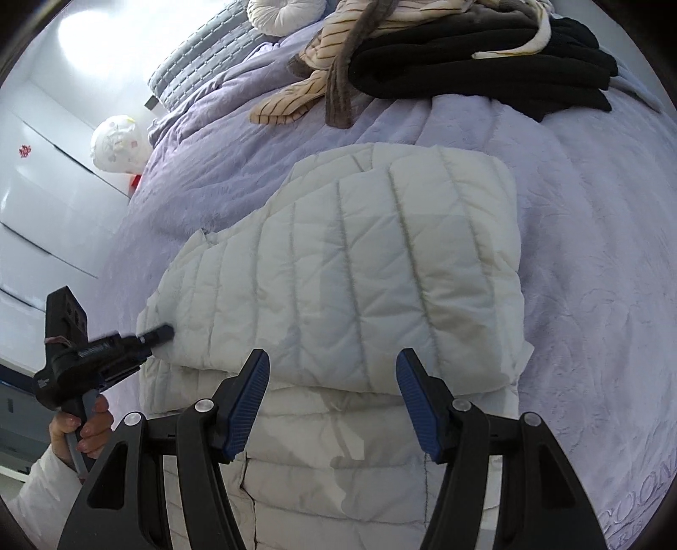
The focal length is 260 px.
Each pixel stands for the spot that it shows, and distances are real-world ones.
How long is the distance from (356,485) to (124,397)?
0.467 meters

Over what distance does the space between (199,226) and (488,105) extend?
1.438 ft

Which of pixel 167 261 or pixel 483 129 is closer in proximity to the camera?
pixel 483 129

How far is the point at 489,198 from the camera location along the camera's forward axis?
12.0 centimetres

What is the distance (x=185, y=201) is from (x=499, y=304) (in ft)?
1.781

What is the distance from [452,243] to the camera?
11.9cm

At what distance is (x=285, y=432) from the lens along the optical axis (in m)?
0.149

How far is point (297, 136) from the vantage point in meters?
0.353

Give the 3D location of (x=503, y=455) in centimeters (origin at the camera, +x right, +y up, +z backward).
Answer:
(5.5, -5.4, -5.7)

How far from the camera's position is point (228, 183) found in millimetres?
403

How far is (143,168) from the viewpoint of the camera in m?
1.353

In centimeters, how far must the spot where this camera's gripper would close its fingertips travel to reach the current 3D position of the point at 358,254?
6.0

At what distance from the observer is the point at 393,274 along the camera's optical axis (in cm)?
13.3

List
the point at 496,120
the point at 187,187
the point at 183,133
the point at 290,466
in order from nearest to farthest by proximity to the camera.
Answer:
the point at 290,466 < the point at 496,120 < the point at 187,187 < the point at 183,133

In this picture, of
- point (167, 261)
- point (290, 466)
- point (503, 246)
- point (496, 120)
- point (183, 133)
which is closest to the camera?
point (503, 246)

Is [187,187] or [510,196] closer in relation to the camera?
[510,196]

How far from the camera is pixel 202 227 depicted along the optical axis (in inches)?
14.64

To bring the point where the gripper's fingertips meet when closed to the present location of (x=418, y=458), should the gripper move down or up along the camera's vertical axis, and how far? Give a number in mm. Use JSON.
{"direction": "down", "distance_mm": 53}

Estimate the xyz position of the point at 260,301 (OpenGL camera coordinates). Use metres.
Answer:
(-0.052, -0.009, -0.181)

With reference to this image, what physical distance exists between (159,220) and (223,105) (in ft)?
1.531

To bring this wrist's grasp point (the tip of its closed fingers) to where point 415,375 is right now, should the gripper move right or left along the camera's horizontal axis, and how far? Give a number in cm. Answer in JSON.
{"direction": "right", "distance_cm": 3.0}

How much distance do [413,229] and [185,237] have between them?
1.335ft

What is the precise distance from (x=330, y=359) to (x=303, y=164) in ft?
0.639

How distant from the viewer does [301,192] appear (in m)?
0.224

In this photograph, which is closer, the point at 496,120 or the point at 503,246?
the point at 503,246

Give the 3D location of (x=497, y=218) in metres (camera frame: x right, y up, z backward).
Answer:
(0.087, 0.036, -0.114)

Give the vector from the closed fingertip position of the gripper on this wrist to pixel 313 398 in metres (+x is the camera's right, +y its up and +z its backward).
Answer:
(-0.013, -0.031, -0.019)
